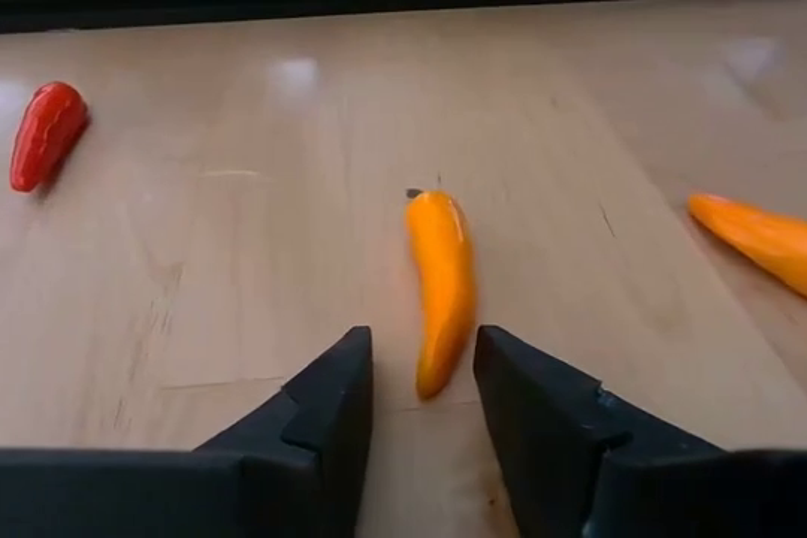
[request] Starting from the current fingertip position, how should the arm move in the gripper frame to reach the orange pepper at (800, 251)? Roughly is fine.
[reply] right: 4 in; up: 1 in; forward: 1 in
